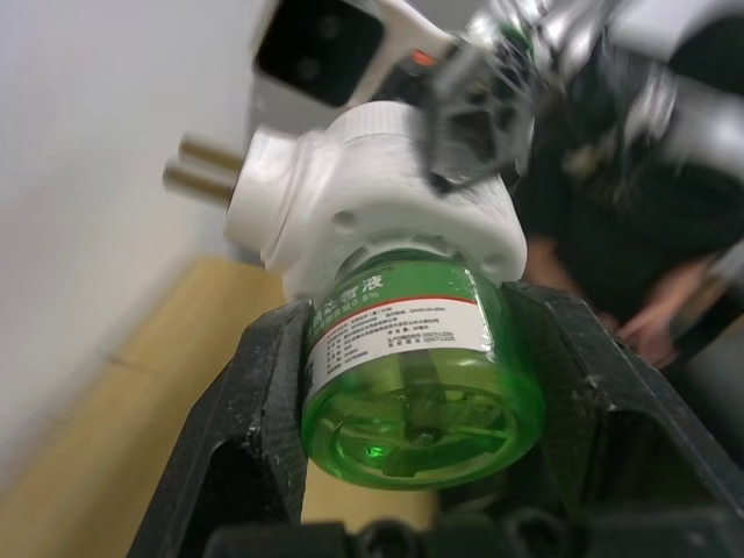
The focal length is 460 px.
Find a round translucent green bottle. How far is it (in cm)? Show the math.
Location: (424, 400)
Edges: (306, 370), (529, 370)
Size in the image = 529 − 306 = 223 px
True size ≈ 3.8 cm
Depth = focal length × true size ÷ size in the image = 460 × 3.8 ÷ 223 = 7.8 cm
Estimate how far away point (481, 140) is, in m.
0.103
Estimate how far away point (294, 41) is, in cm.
17.1
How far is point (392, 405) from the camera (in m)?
0.074
